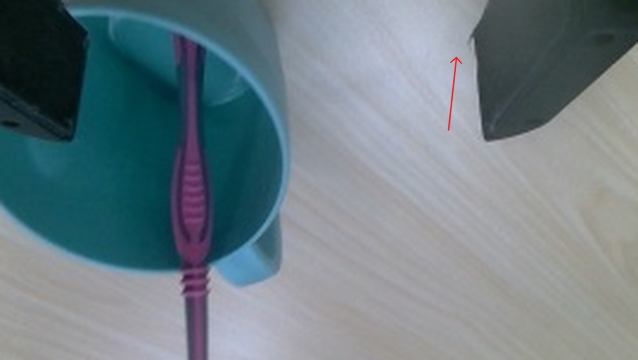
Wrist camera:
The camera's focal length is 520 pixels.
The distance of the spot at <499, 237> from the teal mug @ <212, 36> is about nine inches.
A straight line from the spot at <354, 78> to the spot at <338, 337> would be eight inches long.
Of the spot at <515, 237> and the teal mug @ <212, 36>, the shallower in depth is the teal mug @ <212, 36>.
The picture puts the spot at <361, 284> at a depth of thirteen inches.
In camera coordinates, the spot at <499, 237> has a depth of twelve inches.
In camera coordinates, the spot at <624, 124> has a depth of ten inches.
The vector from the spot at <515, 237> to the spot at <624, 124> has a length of three inches.
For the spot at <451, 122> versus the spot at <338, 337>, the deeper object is the spot at <338, 337>.
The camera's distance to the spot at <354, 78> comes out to nine inches.
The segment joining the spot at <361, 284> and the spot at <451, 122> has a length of five inches.
